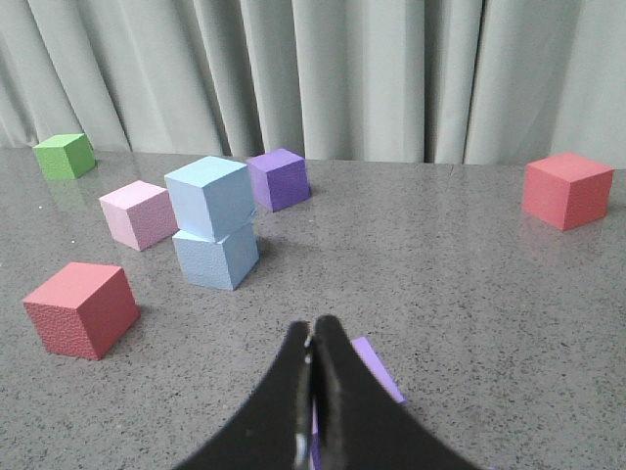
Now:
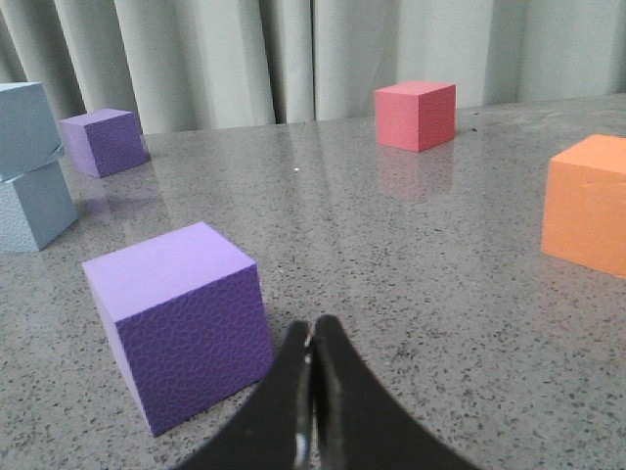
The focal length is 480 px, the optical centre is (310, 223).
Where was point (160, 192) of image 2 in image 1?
[321, 240]
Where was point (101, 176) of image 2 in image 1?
[273, 211]
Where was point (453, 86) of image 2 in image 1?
[611, 172]
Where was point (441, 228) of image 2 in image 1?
[568, 343]
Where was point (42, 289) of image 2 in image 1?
[238, 333]
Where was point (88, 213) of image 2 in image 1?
[265, 255]
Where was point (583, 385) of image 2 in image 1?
out of view
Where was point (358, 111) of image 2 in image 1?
[509, 156]
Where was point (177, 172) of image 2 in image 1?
[334, 216]
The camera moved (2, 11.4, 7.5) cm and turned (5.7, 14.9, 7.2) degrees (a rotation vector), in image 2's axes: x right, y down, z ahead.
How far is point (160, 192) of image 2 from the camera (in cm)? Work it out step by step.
Match in image 1: (321, 240)
Lens distortion: small
With the camera's turn undone = (321, 240) rotated by (-5.7, -14.9, -7.2) degrees = (199, 296)
Disparity in y = 296 - 192 = 104 px
Pixels from centre = 296 - 223 = 73 px
Depth = (focal length × move down - pixels from centre × move ahead) / disparity = (480 × 11.4 - 73 × 7.5) / 104 = (5472 - 547.5) / 104 = 4924.5 / 104 = 47.4 cm
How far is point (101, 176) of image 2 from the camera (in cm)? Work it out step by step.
Match in image 1: (273, 211)
Lens distortion: small
With the camera's turn undone = (273, 211) rotated by (-5.7, -14.9, -7.2) degrees = (144, 273)
Disparity in y = 273 - 176 = 97 px
Pixels from centre = 273 - 223 = 50 px
Depth = (focal length × move down - pixels from centre × move ahead) / disparity = (480 × 11.4 - 50 × 7.5) / 97 = (5472 - 375) / 97 = 5097 / 97 = 52.5 cm
